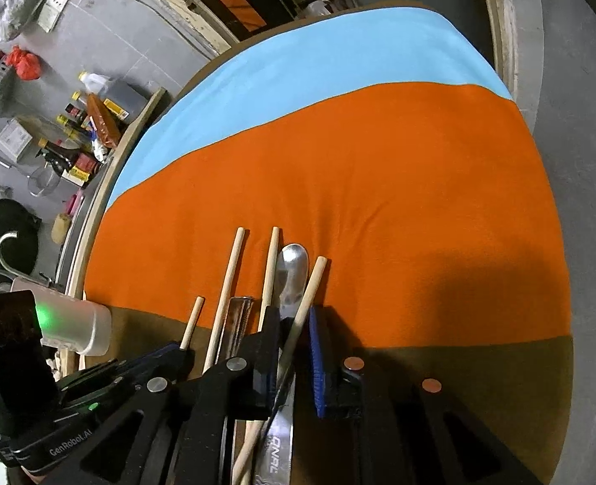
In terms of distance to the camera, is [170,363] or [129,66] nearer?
[170,363]

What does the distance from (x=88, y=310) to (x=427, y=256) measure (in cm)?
31.3

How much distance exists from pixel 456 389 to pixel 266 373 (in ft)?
0.226

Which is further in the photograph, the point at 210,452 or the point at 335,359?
the point at 335,359

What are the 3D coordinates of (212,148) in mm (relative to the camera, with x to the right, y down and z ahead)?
(-72, -81, 202)

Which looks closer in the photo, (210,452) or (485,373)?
(210,452)

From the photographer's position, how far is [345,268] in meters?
0.111

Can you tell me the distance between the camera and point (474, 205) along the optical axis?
0.091 meters

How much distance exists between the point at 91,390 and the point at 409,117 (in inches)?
10.21

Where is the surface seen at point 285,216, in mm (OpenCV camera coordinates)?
(-6, -14, 137)

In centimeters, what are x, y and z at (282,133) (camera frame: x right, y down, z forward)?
(-1.0, -7.4, 16.3)

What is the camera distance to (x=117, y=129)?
1.889ft

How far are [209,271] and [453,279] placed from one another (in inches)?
5.11

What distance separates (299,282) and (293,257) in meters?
0.013

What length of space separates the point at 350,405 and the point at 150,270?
0.186m

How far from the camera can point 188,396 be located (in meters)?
0.063

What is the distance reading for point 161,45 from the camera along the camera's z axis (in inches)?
17.84

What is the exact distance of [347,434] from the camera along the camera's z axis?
8.1 centimetres

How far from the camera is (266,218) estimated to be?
14.2 centimetres

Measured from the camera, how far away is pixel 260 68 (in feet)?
0.701

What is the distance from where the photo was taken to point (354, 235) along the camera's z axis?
11.4 centimetres

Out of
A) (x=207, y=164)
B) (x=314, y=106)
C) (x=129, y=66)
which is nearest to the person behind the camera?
(x=314, y=106)

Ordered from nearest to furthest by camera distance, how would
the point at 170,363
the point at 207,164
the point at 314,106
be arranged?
the point at 170,363 → the point at 314,106 → the point at 207,164
